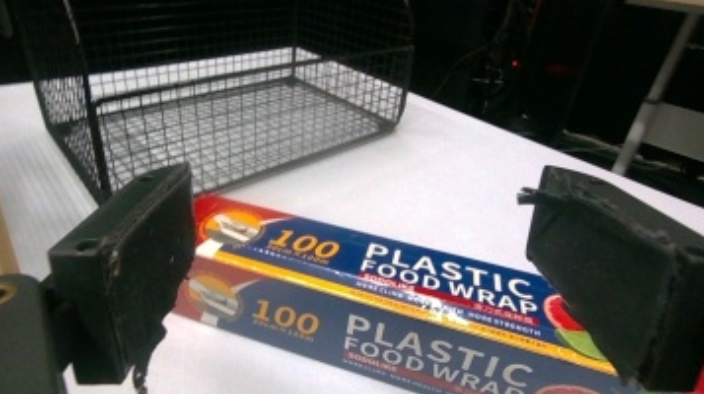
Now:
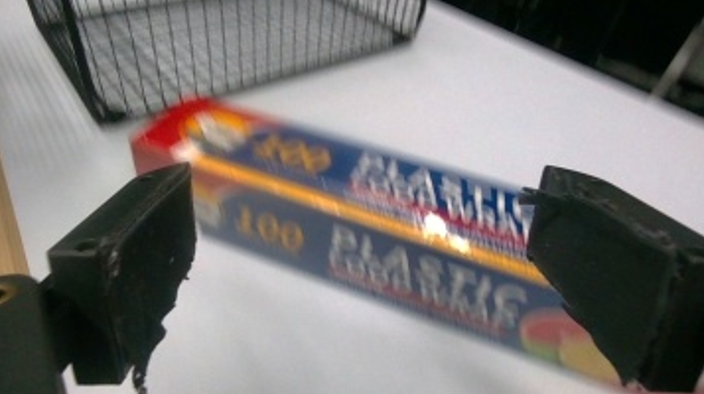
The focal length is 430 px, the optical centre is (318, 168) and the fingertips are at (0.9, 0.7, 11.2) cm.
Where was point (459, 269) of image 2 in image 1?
[467, 345]
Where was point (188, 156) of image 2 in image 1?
[206, 249]
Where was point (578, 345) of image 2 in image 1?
out of view
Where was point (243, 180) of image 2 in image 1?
[259, 269]
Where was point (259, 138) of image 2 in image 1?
[272, 231]
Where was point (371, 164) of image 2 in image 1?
[376, 250]
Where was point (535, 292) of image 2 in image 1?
[540, 362]
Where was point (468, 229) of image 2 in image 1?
[471, 308]
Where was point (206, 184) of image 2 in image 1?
[223, 277]
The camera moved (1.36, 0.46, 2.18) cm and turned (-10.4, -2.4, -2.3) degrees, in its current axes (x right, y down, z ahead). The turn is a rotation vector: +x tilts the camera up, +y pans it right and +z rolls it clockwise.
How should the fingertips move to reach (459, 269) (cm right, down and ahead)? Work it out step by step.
Same point in image 1: (467, 345)
Lens distortion: small
With the camera's turn undone = (467, 345) rotated by (10.4, 2.4, 2.3) degrees = (473, 267)
Shift in x = 473 − 459 = 14 px
Pixels from centre = 473 − 318 = 155 px
Depth = (focal length × move right − pixels from centre × move ahead) ÷ shift = (430 × 1.36 − 155 × 2.18) ÷ 14 = (584.8 − 337.9) ÷ 14 = 246.9 ÷ 14 = 17.6 cm
Right of the camera = (x − centre x) × depth ÷ focal length = (459 − 318) × 17.6 ÷ 430 = 5.8 cm
Down from the camera = (y − centre y) × depth ÷ focal length = (269 − 168) × 17.6 ÷ 430 = 4.1 cm
Offset = (right, down, depth) − fingertips = (5.8, 4.1, 17.6) − (0.9, 0.7, 11.2) = (4.9, 3.4, 6.4) cm
Between the fingers? no
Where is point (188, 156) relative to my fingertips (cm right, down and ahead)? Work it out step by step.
Same point in image 1: (206, 249)
Lens distortion: small
With the camera's turn undone = (206, 249) rotated by (10.4, 2.4, 2.3) degrees = (225, 166)
Shift in x = 225 − 188 = 37 px
Pixels from centre = 225 − 318 = -93 px
Depth = (focal length × move right − pixels from centre × move ahead) ÷ shift = (430 × 1.36 − (-93) × 2.18) ÷ 37 = (584.8 − (-202.74)) ÷ 37 = 787.54 ÷ 37 = 21.3 cm
Right of the camera = (x − centre x) × depth ÷ focal length = (188 − 318) × 21.3 ÷ 430 = -6.4 cm
Down from the camera = (y − centre y) × depth ÷ focal length = (156 − 168) × 21.3 ÷ 430 = -0.6 cm
Offset = (right, down, depth) − fingertips = (-6.4, -0.6, 21.3) − (0.9, 0.7, 11.2) = (-7.3, -1.3, 10.1) cm
Between the fingers? no
